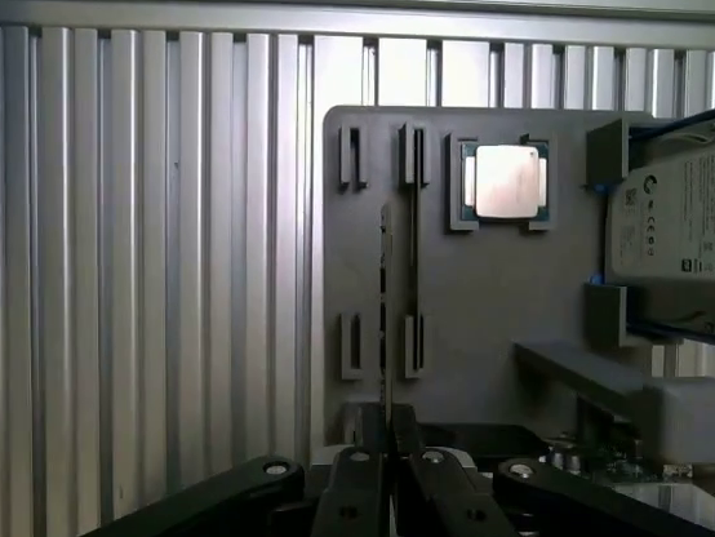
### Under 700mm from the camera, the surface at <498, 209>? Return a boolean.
True

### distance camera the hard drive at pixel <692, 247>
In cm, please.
About 24.2cm

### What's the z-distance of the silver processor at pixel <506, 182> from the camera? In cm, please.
About 29.7cm

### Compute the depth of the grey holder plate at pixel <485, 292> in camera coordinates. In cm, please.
About 31.0cm

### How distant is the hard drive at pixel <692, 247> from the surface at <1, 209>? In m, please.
About 0.373m

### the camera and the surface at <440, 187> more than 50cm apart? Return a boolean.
False

